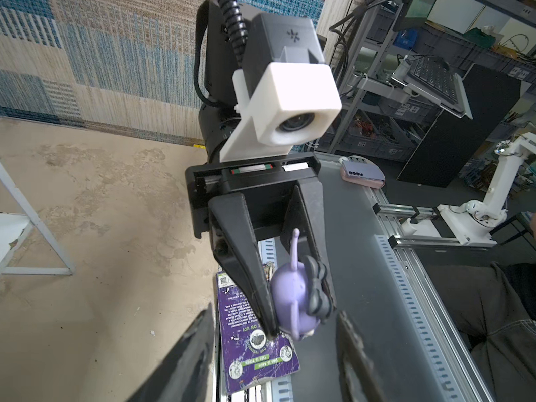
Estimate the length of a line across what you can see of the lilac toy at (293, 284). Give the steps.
Actual size ≈ 2.0 cm
Opposite edges: (271, 290), (307, 282)
Apparent size = √((307 - 271)² + (290 - 282)²) = 37 px
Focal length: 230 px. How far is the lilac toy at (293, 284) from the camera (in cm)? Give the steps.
Distance from the camera = focal length × actual size / apparent size = 230 × 2.0 / 37 = 12.4 cm
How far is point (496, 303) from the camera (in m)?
0.685
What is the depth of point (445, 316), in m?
0.594
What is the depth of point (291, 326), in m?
0.115
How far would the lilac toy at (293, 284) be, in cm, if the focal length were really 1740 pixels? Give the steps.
Distance from the camera = focal length × actual size / apparent size = 1740 × 2.0 / 37 = 94.1 cm
